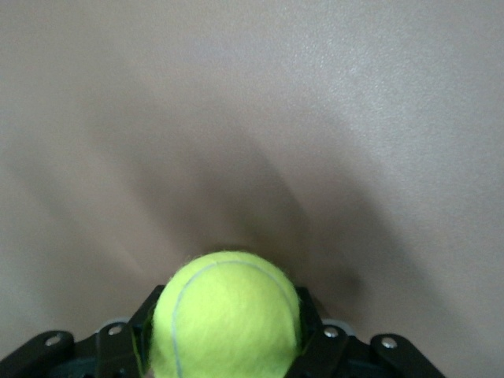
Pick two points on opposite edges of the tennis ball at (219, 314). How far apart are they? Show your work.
Physical size ≈ 6.0 cm
Edges: (153, 314), (298, 314)
Apparent size = 298 - 153 = 145 px
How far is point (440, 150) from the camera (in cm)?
12.8
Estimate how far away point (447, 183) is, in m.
0.130
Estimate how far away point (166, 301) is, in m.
0.125
